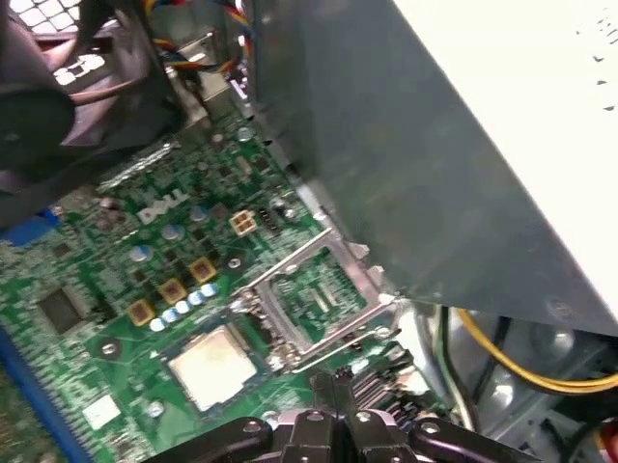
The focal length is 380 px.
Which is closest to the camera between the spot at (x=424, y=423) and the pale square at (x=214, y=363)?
spot at (x=424, y=423)
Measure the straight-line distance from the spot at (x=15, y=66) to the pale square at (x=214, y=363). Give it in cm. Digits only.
14.6
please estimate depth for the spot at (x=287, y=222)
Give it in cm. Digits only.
20.8
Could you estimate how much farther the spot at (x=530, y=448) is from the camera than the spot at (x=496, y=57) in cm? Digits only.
14.3
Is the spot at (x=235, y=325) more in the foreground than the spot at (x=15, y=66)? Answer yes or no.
No.
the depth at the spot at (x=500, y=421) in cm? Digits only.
22.2
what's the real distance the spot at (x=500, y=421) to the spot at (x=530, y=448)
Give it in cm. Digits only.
2.1
